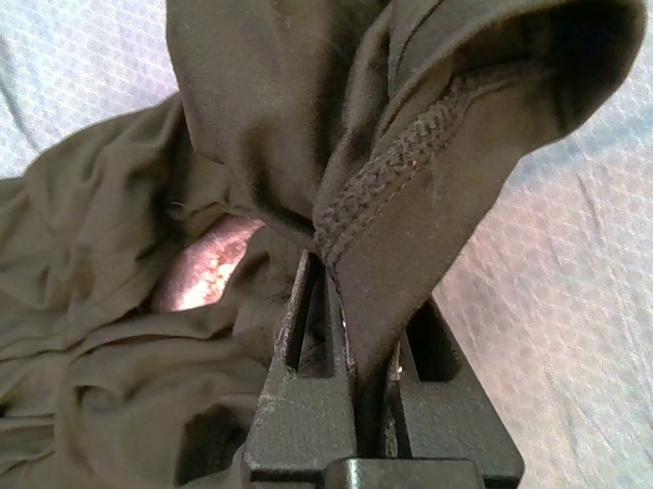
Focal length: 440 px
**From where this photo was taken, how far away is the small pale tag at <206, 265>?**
About 233 mm from the camera.

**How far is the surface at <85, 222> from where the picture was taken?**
Around 222 mm.

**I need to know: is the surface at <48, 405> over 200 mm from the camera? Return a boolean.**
True

